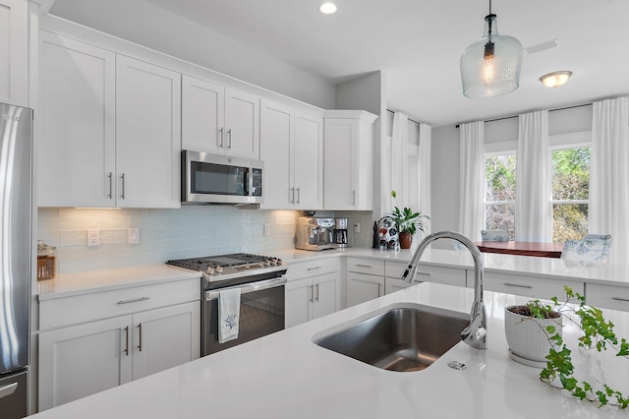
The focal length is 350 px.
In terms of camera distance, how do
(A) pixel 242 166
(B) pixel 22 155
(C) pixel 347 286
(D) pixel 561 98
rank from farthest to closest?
(D) pixel 561 98 → (C) pixel 347 286 → (A) pixel 242 166 → (B) pixel 22 155

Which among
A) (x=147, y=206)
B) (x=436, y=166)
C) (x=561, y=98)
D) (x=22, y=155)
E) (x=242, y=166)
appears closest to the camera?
(x=22, y=155)

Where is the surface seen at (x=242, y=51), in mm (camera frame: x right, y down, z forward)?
(-698, -1525, 3391)

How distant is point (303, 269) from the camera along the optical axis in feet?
10.1

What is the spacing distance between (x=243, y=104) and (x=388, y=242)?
2066 mm

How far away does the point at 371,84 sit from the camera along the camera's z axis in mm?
4051

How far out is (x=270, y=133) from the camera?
3207mm

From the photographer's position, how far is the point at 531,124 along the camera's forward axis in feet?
17.4

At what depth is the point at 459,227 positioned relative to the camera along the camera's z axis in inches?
241

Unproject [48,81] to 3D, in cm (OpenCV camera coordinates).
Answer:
(-149, -72, 197)

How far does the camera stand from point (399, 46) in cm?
338

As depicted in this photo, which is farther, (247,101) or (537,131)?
(537,131)

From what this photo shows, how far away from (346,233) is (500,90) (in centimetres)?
227

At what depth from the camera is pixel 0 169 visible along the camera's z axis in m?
1.50

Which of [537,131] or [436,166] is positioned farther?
[436,166]

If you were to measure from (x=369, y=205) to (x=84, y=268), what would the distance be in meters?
2.71

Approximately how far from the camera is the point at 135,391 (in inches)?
31.7

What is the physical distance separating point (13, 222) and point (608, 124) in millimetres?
6226

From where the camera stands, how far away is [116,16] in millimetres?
2555

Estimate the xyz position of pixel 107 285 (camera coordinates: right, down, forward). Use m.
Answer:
(-1.13, 0.42, 1.92)

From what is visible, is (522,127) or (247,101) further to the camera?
(522,127)

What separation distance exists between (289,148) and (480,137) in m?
3.96

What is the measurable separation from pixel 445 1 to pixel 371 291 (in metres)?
2.48
